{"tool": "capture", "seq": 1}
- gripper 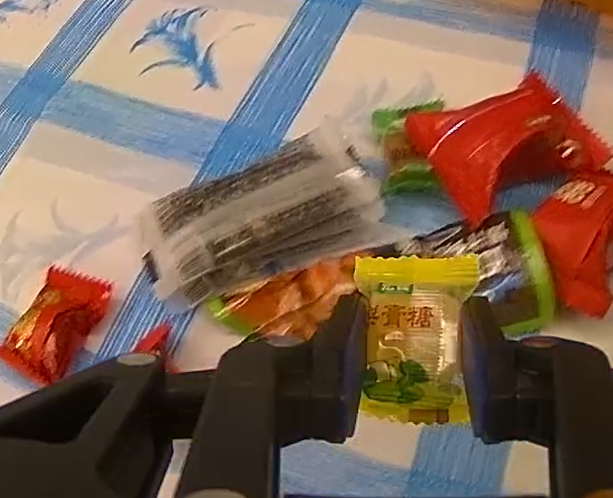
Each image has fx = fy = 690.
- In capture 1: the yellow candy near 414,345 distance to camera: 15.2 centimetres
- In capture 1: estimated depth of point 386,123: 26.8 centimetres
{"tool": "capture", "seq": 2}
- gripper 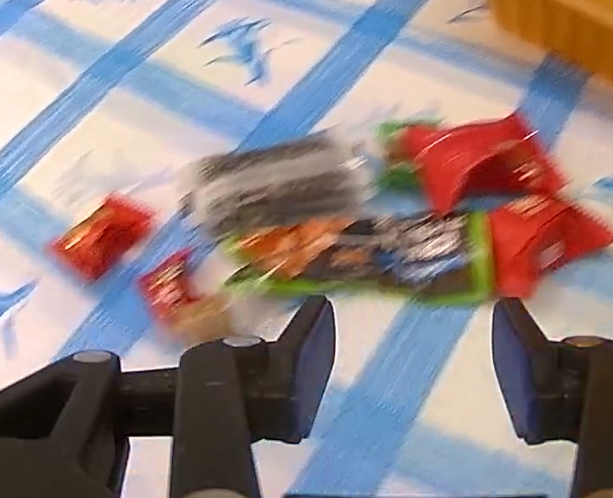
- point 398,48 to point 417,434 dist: 23.1 centimetres
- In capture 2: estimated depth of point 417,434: 26.1 centimetres
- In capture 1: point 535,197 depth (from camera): 24.5 centimetres
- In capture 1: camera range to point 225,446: 7.7 centimetres
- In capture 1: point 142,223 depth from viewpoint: 25.5 centimetres
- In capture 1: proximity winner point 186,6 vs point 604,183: Point 604,183
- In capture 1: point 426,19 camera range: 31.3 centimetres
